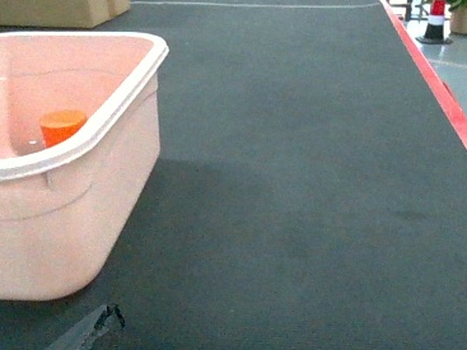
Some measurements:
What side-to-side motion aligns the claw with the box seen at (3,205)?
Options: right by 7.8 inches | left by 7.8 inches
left by 7.8 inches
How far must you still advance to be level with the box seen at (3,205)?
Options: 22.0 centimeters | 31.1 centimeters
22.0 centimeters
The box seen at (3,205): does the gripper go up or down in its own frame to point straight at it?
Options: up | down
down
